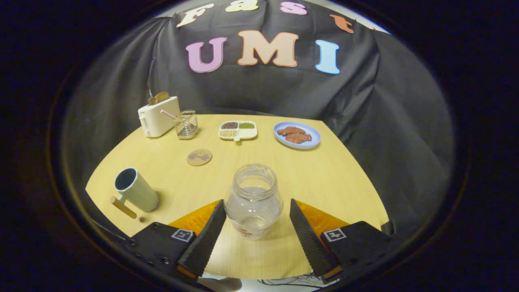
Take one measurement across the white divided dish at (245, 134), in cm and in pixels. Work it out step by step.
Actual span ≈ 15.2 cm
Edge pixels: (218, 131), (257, 131)
Apparent span = 257 − 218 = 39 px
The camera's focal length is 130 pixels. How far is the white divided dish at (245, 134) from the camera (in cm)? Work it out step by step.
Depth = focal length × actual span / apparent span = 130 × 15.2 / 39 = 50.7 cm
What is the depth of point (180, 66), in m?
0.62
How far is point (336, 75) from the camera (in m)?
0.57
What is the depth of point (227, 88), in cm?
72.7
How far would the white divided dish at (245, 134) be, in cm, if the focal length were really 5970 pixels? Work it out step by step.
Depth = focal length × actual span / apparent span = 5970 × 15.2 / 39 = 2326.8 cm
